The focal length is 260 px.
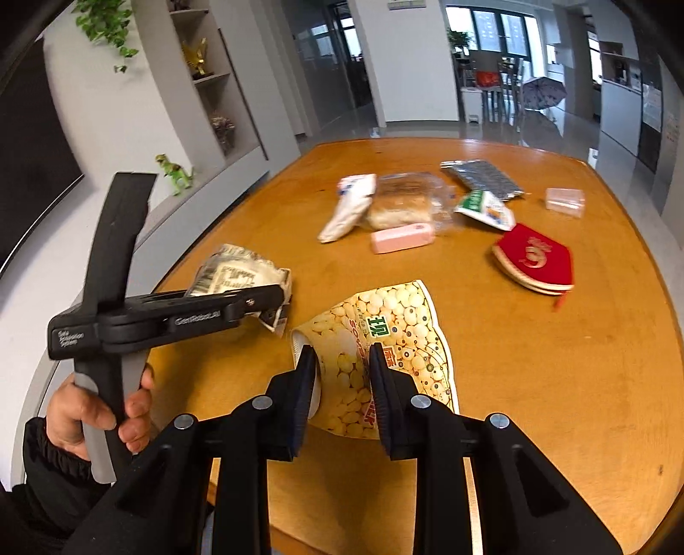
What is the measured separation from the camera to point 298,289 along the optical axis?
0.289 meters

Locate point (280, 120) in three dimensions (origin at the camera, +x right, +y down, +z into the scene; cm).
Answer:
(-41.1, -112.2, 146.9)

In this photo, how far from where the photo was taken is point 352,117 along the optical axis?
2893 mm

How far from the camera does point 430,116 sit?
2.053 metres

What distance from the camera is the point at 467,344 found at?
0.199 meters

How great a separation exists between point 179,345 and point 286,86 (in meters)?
2.856

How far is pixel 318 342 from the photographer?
0.133m

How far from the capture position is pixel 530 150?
446 millimetres

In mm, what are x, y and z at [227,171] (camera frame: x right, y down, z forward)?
(-604, -613, 1204)

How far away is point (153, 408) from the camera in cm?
21.2

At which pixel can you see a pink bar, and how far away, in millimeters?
(401, 237), 276 millimeters

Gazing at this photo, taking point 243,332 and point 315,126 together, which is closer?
point 243,332

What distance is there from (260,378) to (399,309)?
144mm

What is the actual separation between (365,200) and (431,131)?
228.4cm

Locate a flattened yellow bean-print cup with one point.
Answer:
(385, 339)

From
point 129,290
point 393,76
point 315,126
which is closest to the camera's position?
point 129,290

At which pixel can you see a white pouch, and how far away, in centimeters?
(348,206), 28.8 centimeters

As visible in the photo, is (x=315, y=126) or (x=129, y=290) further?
(x=315, y=126)

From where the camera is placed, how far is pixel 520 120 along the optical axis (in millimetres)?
2235

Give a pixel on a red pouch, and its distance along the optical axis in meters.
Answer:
(533, 261), 0.202 meters

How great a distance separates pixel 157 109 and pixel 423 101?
2.213 m
